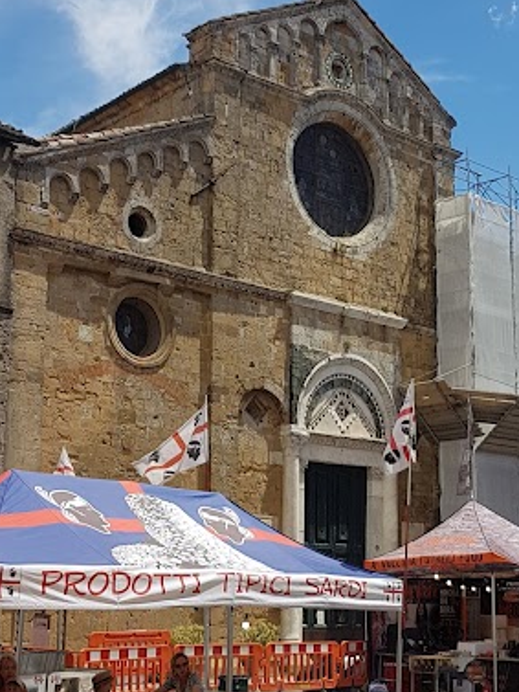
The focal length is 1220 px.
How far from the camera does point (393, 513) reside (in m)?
24.1

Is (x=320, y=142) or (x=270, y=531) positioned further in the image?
(x=320, y=142)

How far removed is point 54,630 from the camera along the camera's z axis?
19033mm

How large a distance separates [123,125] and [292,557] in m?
14.1

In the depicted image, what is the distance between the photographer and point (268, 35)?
23.9 m

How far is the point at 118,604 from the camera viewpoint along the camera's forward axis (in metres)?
9.66

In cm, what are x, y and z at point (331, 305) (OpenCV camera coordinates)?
(140, -79, 2368)

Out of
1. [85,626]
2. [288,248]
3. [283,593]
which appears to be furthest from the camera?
[288,248]

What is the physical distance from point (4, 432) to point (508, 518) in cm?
1173

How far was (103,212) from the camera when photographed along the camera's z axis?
20.8 meters

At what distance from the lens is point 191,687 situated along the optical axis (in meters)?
12.1

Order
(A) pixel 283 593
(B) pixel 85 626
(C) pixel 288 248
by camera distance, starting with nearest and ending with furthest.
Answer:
(A) pixel 283 593, (B) pixel 85 626, (C) pixel 288 248

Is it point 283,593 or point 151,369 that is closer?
point 283,593

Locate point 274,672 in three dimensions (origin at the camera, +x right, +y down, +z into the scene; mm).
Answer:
(232, 5074, 18861)

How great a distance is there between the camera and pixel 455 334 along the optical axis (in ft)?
83.4

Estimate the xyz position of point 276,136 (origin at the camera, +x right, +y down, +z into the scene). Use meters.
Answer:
(0.33, -4.04, 23.61)

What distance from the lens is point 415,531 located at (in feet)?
79.9

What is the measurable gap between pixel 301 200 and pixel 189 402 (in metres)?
5.14

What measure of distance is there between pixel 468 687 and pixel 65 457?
7190 mm

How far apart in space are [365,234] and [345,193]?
3.15 ft

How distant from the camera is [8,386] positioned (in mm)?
19164

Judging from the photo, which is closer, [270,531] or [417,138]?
[270,531]

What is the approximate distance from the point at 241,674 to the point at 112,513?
7022 mm
